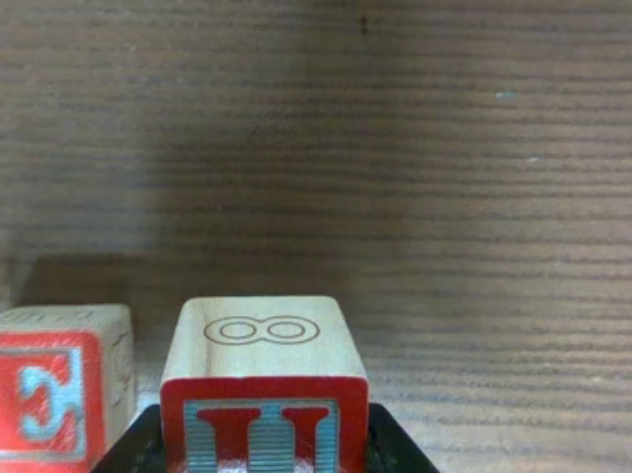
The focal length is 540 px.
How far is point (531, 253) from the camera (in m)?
0.136
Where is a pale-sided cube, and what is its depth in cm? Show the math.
Location: (262, 380)
Endpoints: (164, 419), (366, 419)
Size in pixels = 366 - 164 = 202 px
Actual size ≈ 2.8 cm
Depth = focal length × actual size / size in pixels = 540 × 2.8 / 202 = 7.5 cm
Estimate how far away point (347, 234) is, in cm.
13.4
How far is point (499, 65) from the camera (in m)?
0.133
